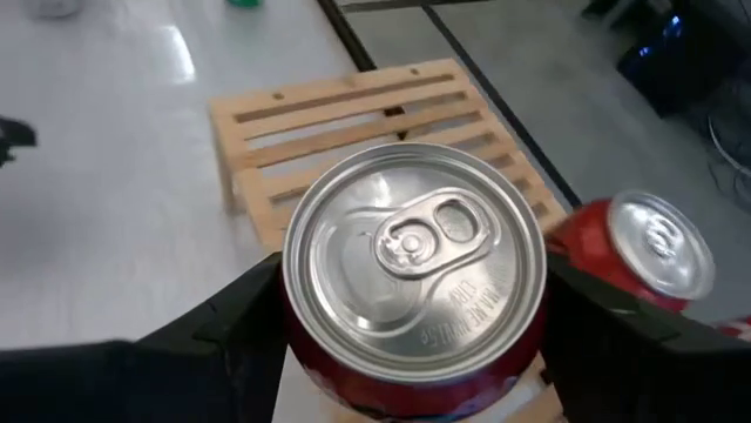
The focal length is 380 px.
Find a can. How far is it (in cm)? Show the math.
Position in the image: (413, 257)
Edges: (283, 278), (544, 284)
Size in pixels = √((544 - 283)² + (284 - 278)²) = 261 px
Real size ≈ 5.6 cm
Distance = focal length · real size / size in pixels = 380 · 5.6 / 261 = 8.2 cm
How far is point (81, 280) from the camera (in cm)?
36.9
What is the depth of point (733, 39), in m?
1.905
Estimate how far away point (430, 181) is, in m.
0.095
